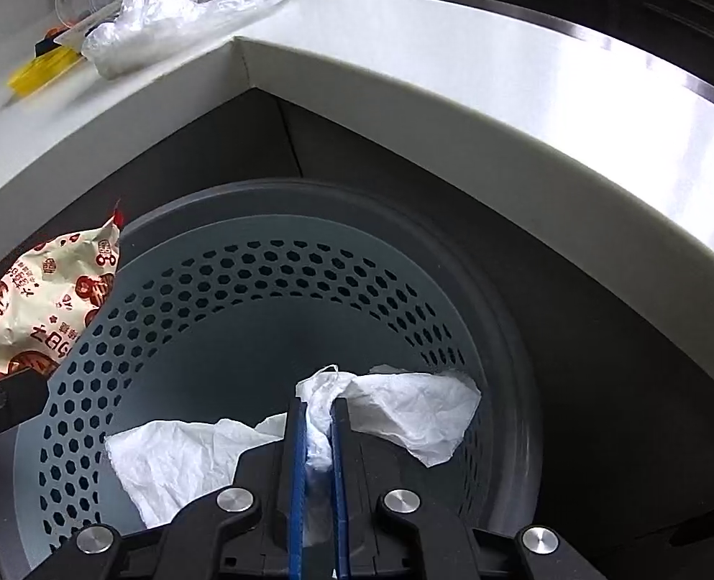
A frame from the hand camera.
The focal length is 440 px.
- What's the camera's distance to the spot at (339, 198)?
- It's 8.4 inches away.
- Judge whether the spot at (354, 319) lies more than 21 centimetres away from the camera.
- yes
